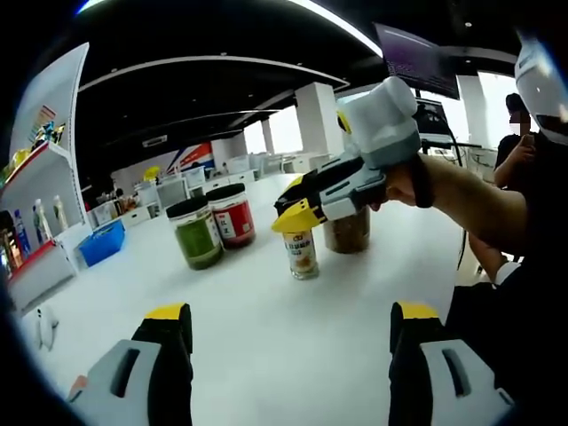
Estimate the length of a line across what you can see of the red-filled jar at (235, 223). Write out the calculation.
True span ≈ 12.6 cm
Edges: (224, 187), (243, 246)
Span in pixels = √((243 − 224)² + (246 − 187)²) = 62 px
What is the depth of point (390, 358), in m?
0.113
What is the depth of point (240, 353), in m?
0.148
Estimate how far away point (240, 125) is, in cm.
581.4
